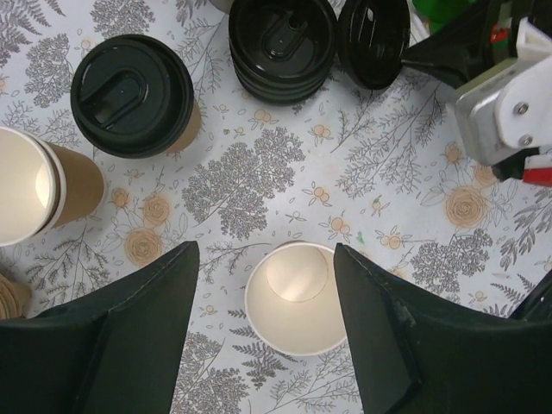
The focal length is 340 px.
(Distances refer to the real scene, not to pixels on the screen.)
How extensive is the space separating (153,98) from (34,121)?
0.19m

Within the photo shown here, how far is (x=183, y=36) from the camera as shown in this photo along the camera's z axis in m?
0.33

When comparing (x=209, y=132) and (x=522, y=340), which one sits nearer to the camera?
(x=522, y=340)

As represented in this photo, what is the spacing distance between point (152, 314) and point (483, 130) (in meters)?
0.17

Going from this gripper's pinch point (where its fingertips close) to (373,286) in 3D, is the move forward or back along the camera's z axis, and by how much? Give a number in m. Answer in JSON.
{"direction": "back", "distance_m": 0.053}

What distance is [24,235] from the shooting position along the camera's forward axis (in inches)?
9.54

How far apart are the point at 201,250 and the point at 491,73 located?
275 mm

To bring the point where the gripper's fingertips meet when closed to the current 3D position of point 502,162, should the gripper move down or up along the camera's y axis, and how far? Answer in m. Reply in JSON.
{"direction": "up", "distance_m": 0.044}

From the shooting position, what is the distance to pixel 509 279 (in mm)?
338

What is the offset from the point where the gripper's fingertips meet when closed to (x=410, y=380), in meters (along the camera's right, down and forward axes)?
(0.032, 0.018, -0.078)

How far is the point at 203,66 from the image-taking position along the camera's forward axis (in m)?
0.33

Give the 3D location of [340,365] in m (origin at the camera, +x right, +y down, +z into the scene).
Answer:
(0.074, 0.161, 0.349)

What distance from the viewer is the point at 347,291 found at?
0.13 m

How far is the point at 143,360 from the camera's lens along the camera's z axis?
0.287 feet

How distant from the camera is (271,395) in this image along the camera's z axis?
1.159 ft

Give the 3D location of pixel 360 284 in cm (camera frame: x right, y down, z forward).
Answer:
(3.0, 2.4, 11.0)

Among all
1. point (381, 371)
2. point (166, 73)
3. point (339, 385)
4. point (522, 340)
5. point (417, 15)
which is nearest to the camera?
point (522, 340)

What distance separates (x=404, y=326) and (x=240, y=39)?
25.0cm

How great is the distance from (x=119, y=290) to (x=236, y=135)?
0.26m

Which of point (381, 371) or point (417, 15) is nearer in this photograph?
point (381, 371)

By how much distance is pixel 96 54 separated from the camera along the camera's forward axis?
230mm

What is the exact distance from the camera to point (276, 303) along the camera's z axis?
327 mm

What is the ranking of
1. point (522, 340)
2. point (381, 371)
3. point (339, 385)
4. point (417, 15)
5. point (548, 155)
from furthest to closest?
point (339, 385)
point (417, 15)
point (548, 155)
point (381, 371)
point (522, 340)

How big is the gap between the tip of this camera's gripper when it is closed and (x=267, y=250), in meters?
0.20

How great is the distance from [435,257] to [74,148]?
0.38 metres

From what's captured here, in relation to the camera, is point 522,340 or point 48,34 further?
point 48,34

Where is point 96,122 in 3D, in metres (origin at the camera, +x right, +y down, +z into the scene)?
(-0.119, -0.060, 0.231)
